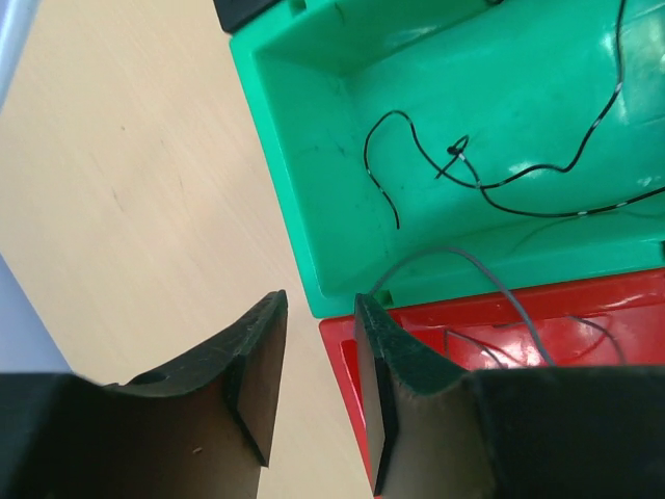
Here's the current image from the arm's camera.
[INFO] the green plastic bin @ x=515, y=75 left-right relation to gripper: right
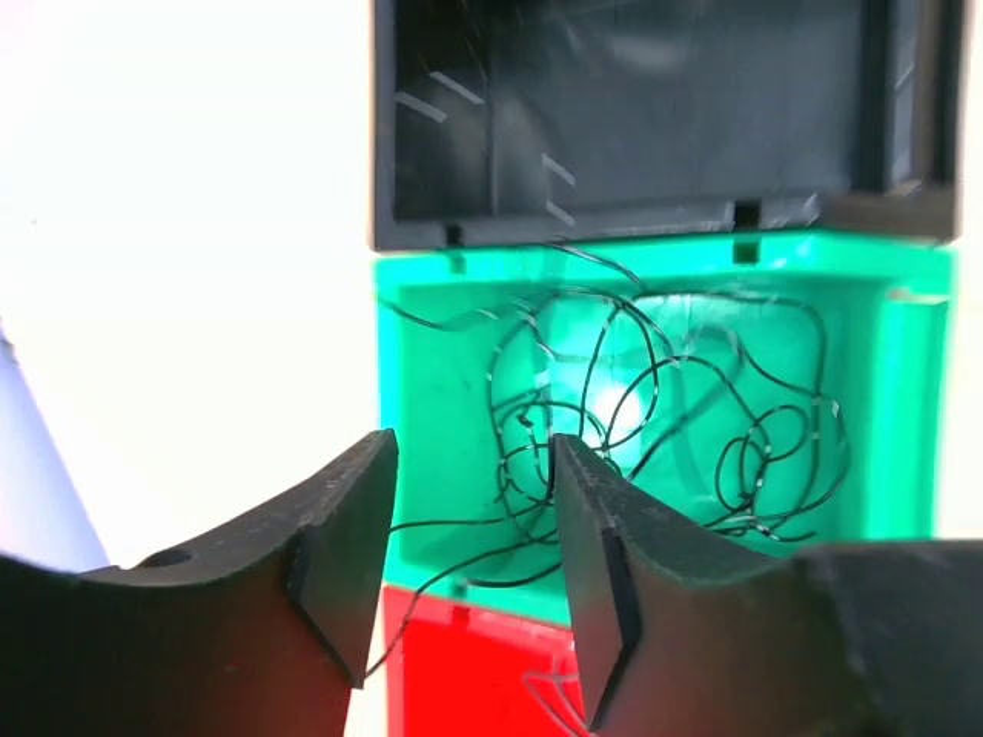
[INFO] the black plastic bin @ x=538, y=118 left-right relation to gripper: right
